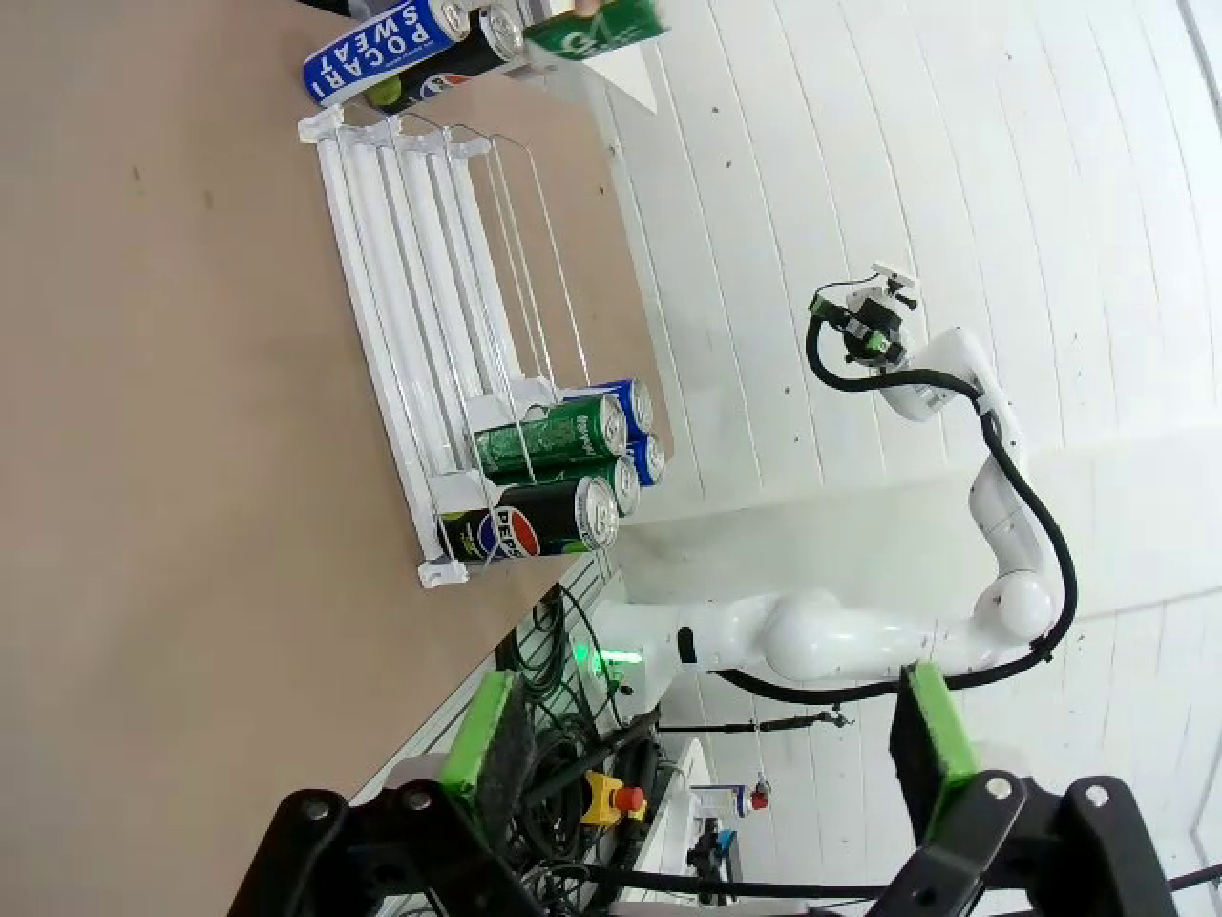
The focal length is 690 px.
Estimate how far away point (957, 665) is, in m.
0.856
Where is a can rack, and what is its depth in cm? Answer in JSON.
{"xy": [417, 237], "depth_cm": 56.5}
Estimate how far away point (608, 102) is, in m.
1.930
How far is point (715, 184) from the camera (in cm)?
189.7
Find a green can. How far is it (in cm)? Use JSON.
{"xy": [579, 430], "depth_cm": 54.3}
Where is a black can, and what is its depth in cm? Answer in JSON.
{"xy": [566, 516], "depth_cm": 48.5}
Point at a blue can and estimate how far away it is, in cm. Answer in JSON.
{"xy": [413, 29], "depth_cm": 40.9}
